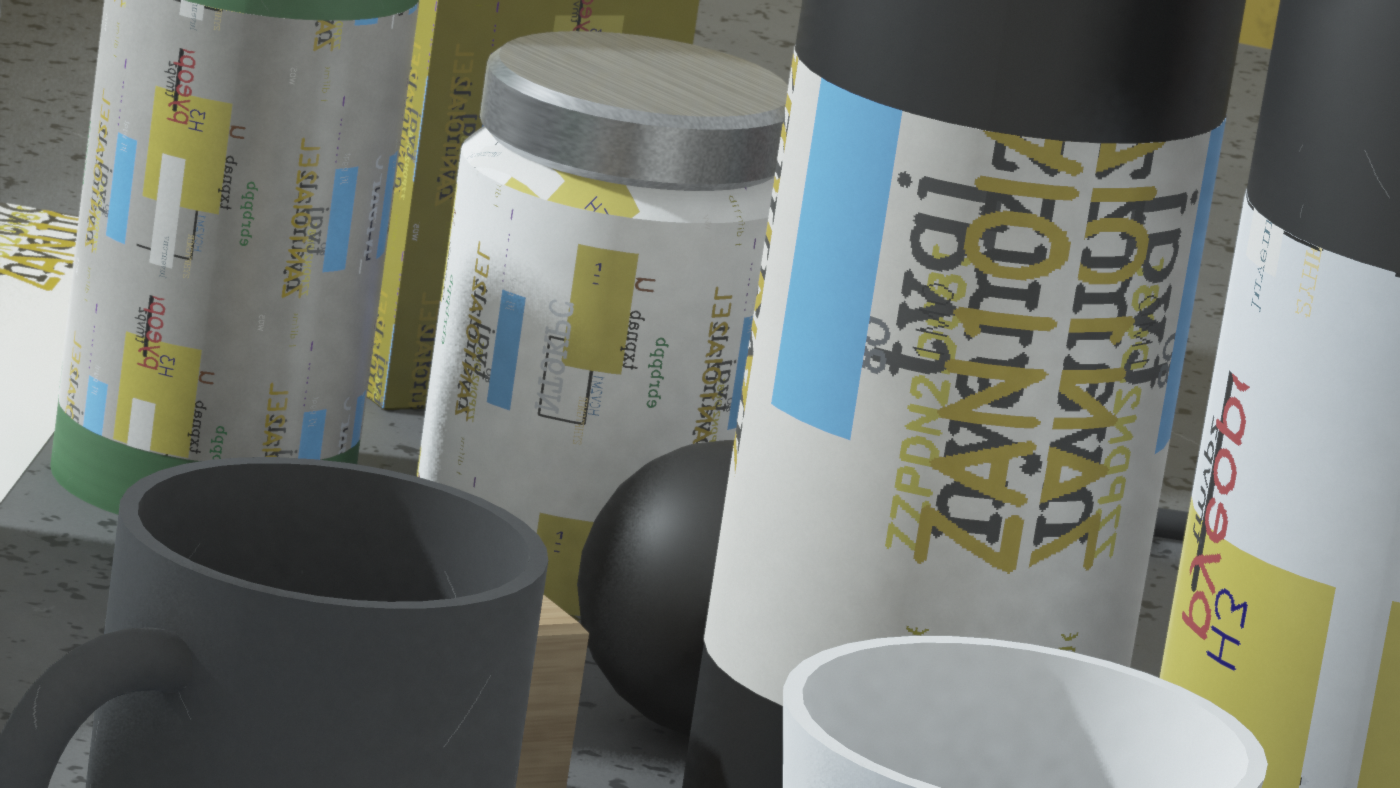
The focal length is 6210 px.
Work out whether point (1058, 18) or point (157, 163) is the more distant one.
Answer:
Point (157, 163)
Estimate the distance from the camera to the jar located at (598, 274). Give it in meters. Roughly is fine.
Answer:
1.2 m
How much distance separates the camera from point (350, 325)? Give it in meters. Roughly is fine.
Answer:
1.2 m
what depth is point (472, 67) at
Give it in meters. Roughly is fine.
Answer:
1.3 m
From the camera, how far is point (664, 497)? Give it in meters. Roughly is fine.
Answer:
1.2 m
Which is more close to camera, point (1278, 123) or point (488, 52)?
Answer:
Point (1278, 123)
